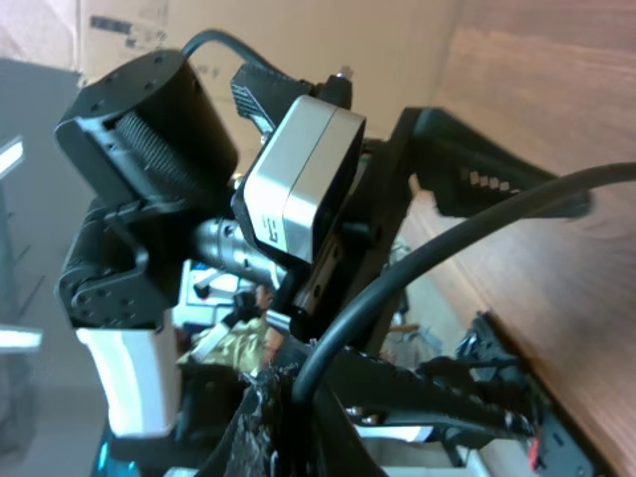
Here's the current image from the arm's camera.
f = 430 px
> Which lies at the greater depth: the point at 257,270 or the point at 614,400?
The point at 614,400.
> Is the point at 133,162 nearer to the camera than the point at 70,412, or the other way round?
The point at 133,162.
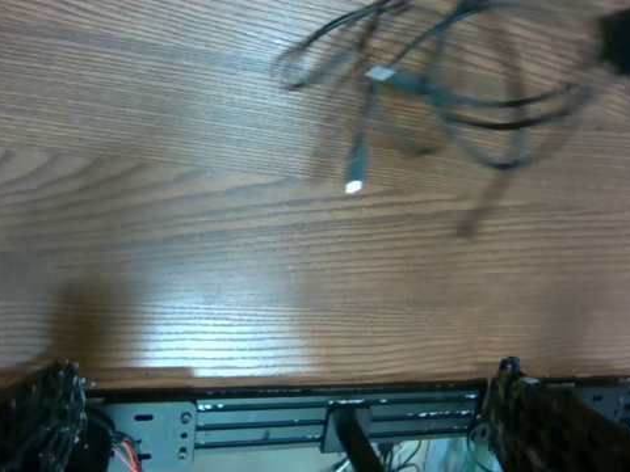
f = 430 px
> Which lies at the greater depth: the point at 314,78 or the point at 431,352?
The point at 431,352.
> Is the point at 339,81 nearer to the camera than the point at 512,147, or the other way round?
The point at 339,81.
